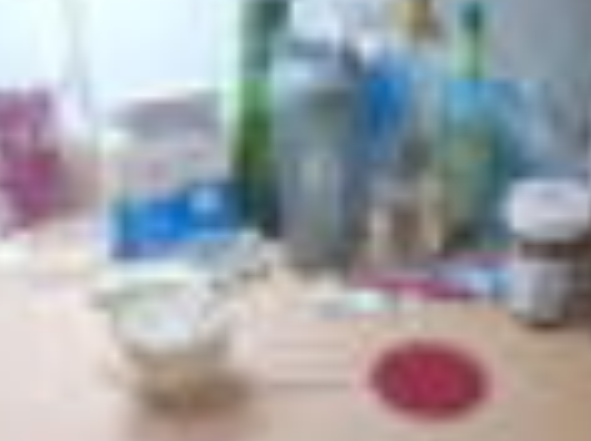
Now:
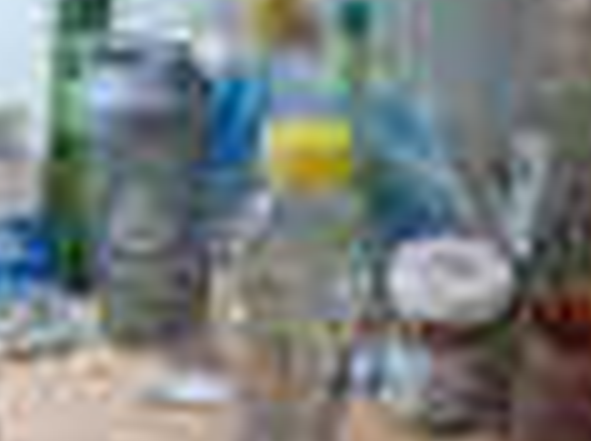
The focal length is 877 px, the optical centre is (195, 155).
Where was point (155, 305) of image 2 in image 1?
[330, 240]
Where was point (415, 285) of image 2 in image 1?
[526, 212]
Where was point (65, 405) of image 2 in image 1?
[265, 316]
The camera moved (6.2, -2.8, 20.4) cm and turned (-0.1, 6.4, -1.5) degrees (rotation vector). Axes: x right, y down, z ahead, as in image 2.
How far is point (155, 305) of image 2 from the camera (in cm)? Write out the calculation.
Match in image 1: (330, 240)
Lens distortion: small
Corrected for the turn = (330, 240) rotated by (0.1, -6.4, 1.5) degrees = (229, 240)
Disparity in x = 229 - 155 = 74 px
Pixels from centre = 229 - 195 = 34 px
Depth = (focal length * move right - pixels from centre * move ahead) / disparity = (877 * 6.2 - 34 * 20.4) / 74 = (5437.4 - 693.6) / 74 = 4743.8 / 74 = 64.1 cm
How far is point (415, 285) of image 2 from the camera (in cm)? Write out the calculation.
Match in image 1: (526, 212)
Lens distortion: too large to triangulate
Depth by eye: about 53.9 cm
